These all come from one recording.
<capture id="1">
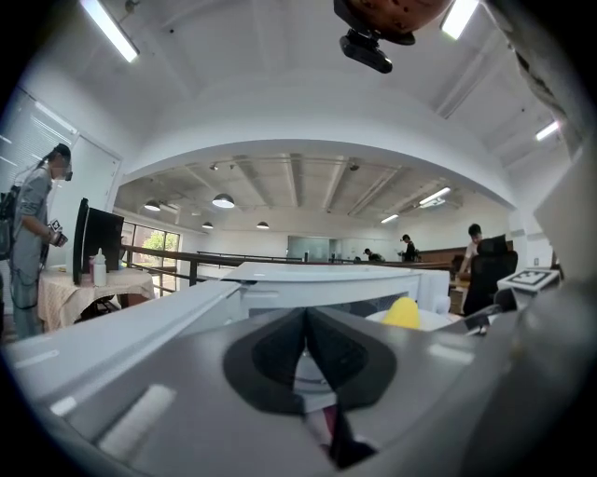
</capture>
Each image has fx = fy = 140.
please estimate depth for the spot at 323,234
approximately 443 cm
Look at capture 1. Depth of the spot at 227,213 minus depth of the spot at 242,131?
approximately 315 cm
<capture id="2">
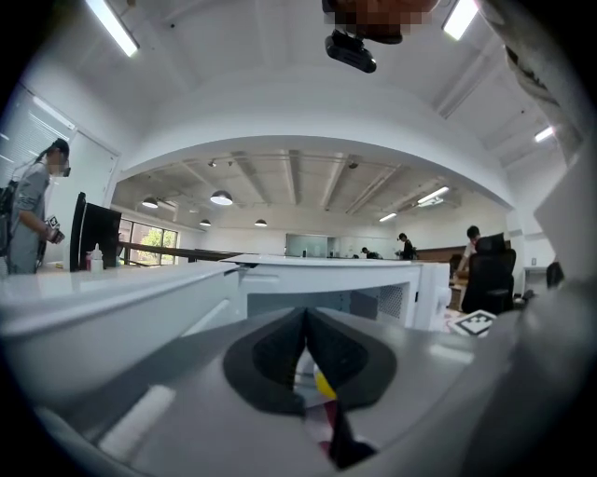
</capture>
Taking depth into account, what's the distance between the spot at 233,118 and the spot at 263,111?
approximately 34 cm
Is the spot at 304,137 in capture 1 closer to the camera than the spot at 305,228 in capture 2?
yes
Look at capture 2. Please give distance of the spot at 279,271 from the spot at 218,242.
approximately 495 cm
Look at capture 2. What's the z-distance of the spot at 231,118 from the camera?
approximately 117 cm
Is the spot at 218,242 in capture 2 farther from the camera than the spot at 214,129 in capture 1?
yes
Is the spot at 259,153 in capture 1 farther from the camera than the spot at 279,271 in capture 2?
yes
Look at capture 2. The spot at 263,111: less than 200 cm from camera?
yes
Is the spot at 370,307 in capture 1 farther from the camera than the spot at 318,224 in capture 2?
no
